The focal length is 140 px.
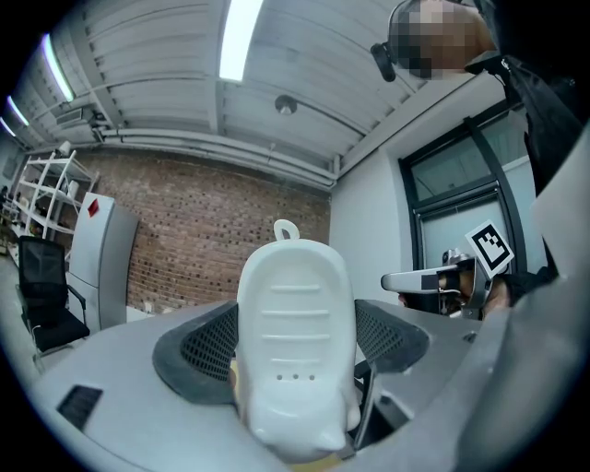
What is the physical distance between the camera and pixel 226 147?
1381mm

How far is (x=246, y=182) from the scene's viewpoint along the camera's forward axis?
1.722 meters

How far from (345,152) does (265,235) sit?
1.597 m

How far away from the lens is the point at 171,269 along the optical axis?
121.8 centimetres

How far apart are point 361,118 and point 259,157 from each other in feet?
4.165

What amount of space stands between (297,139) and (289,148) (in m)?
0.211

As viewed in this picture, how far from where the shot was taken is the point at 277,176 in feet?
6.278

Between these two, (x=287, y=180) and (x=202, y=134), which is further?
(x=287, y=180)

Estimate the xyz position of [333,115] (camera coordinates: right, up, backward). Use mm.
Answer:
(405, 1321, -1232)

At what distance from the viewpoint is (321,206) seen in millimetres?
2104

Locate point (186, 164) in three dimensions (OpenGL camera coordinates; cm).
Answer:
(-143.8, 93.0, -143.4)

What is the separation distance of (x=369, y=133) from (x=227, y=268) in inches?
91.66

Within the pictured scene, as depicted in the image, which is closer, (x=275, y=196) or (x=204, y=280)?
(x=204, y=280)

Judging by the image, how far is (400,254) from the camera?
1005mm

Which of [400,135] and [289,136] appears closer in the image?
[400,135]

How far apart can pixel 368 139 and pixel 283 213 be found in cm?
142.3

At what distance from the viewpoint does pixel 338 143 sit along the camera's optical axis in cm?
160.3

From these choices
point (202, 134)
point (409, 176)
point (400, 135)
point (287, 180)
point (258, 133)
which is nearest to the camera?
point (400, 135)

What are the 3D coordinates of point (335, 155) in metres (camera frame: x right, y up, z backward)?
(0.557, 1.156, -1.812)

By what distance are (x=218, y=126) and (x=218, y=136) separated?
0.659 feet

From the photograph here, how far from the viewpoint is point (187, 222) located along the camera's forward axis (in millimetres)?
1370

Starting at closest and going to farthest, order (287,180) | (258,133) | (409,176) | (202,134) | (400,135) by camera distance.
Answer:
(400,135), (202,134), (409,176), (258,133), (287,180)

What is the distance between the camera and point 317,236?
6.536 feet
